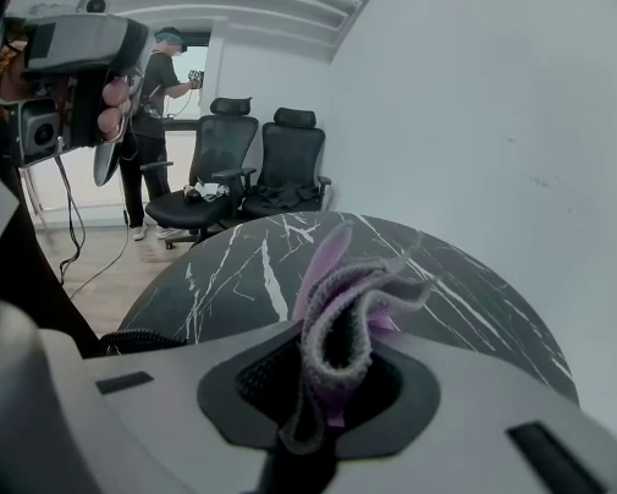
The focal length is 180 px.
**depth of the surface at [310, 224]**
around 471 mm

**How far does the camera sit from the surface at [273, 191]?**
around 1281 mm

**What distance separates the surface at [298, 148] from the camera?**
around 1346 mm

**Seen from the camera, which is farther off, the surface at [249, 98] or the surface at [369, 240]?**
the surface at [249, 98]

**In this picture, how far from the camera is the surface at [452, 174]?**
around 501 mm

